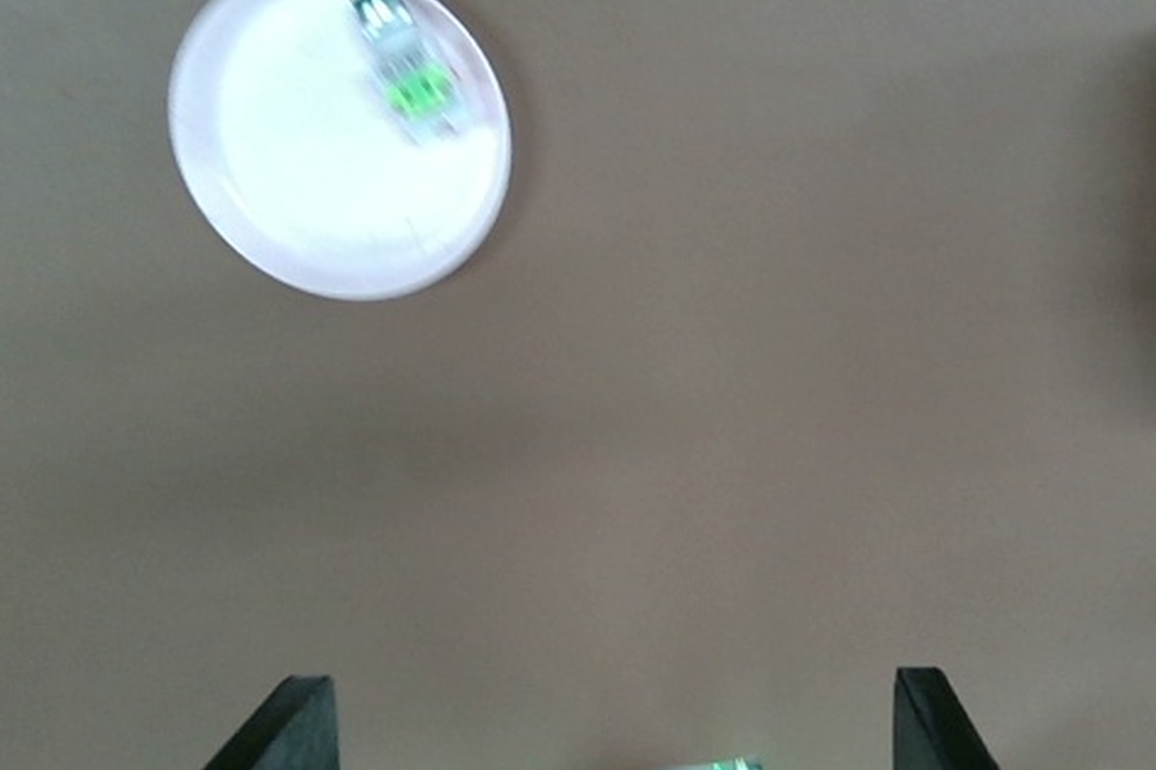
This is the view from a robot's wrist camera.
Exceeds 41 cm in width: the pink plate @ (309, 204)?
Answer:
no
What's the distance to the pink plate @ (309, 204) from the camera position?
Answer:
Maybe 550 mm.
